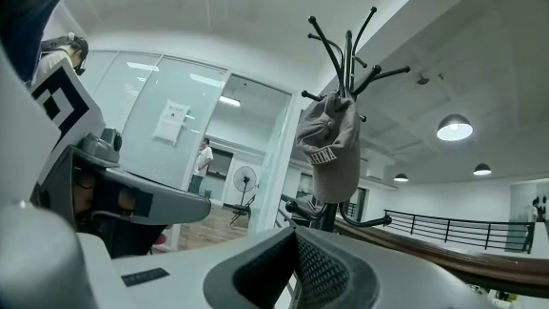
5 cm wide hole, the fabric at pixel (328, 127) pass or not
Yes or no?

No.

